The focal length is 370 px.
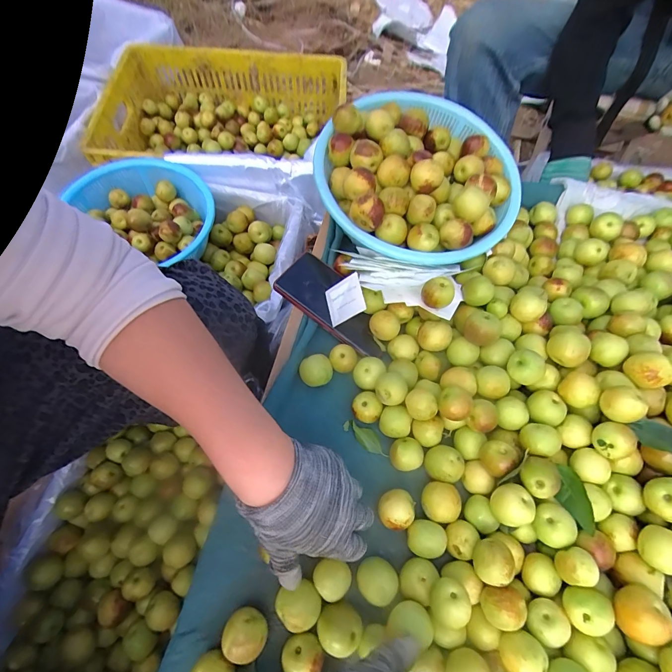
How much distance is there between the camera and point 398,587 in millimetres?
341

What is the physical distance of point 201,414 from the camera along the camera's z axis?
27.4 cm

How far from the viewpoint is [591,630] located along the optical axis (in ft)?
0.984

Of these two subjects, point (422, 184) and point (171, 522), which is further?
point (171, 522)

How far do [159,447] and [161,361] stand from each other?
0.338 metres

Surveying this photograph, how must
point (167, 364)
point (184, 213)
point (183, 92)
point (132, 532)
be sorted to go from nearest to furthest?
point (167, 364) < point (132, 532) < point (184, 213) < point (183, 92)

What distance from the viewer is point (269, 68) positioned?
2.731 ft

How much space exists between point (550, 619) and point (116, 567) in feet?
1.644

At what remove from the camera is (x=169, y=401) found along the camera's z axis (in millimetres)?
284

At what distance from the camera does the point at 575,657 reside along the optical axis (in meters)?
0.303

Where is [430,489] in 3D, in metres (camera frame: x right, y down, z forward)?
(0.098, 0.159, 0.379)

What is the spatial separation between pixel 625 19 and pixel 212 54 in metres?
0.815

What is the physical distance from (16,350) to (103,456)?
0.858 feet

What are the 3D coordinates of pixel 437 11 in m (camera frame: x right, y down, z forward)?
(0.413, -1.312, 1.479)

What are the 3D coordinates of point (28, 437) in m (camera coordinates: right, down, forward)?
(-0.307, 0.101, 0.365)

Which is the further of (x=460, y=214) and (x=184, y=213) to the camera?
(x=184, y=213)

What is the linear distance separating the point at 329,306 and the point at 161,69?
840mm

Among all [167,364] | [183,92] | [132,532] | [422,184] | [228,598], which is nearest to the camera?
[167,364]

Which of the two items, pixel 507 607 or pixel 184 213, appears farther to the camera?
pixel 184 213

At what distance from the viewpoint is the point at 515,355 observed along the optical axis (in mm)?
396

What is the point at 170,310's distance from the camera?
11.71 inches

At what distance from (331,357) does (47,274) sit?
27.8 cm

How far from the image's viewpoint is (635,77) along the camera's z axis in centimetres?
75.0
